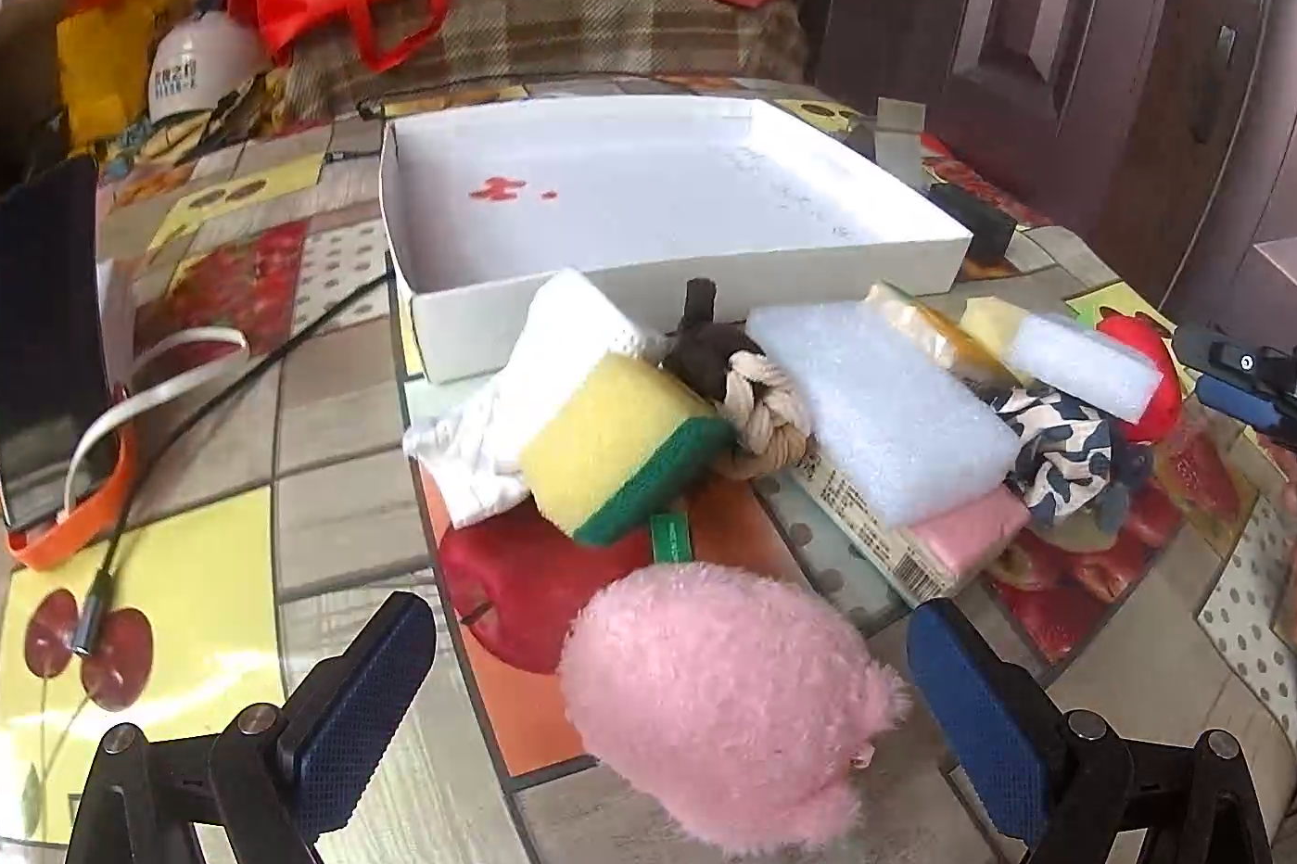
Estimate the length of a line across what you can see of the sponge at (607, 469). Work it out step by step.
Real span ≈ 4.3 cm
Edges: (558, 526), (681, 384)
Apparent span = √((681 - 558)² + (526 - 384)²) = 188 px
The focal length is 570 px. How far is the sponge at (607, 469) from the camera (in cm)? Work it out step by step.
Distance = focal length × real span / apparent span = 570 × 4.3 / 188 = 13.0 cm
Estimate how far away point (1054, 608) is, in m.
0.163
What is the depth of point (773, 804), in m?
0.097
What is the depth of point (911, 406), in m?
0.151
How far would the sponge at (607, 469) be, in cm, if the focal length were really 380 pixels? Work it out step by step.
Distance = focal length × real span / apparent span = 380 × 4.3 / 188 = 8.7 cm
